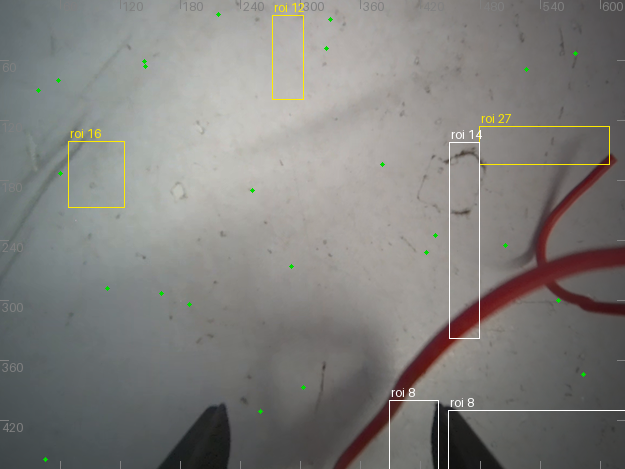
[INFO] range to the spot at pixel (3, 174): 10 centimeters
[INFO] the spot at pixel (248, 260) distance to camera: 11 centimeters
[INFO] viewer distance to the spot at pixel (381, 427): 12 centimeters
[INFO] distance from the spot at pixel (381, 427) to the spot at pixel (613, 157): 12 centimeters
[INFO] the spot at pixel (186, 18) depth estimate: 10 centimeters
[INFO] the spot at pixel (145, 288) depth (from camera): 10 centimeters
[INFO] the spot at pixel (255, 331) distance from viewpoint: 11 centimeters
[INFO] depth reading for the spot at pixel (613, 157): 12 centimeters
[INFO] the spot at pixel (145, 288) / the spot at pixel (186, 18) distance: 7 centimeters
